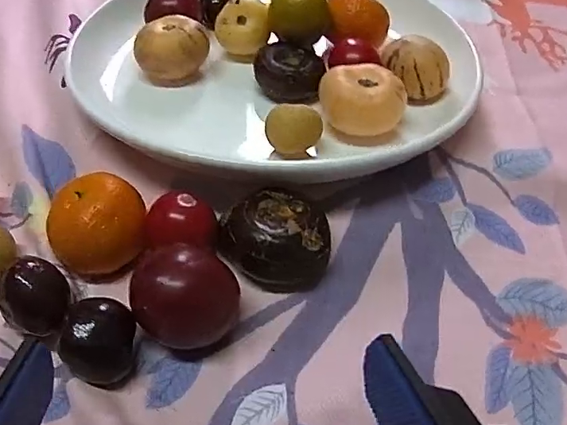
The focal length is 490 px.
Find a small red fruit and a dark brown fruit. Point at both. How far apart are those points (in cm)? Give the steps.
Small red fruit: at (180, 218), depth ~ 19.8 cm
Dark brown fruit: at (276, 237), depth ~ 19.0 cm
Difference across the image ~ 3.8 cm
Depth difference = 19.8 - 19.0 = 0.8 cm
Distance = sqrt(difference across the image**2 + depth difference**2) = sqrt(3.8**2 + 0.8**2) = 3.9 cm
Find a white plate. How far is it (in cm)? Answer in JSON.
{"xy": [139, 102], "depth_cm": 28.3}
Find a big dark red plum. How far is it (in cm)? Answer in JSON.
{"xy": [184, 295], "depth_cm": 16.6}
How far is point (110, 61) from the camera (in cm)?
30.6
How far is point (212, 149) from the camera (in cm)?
25.2
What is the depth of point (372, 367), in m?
0.11
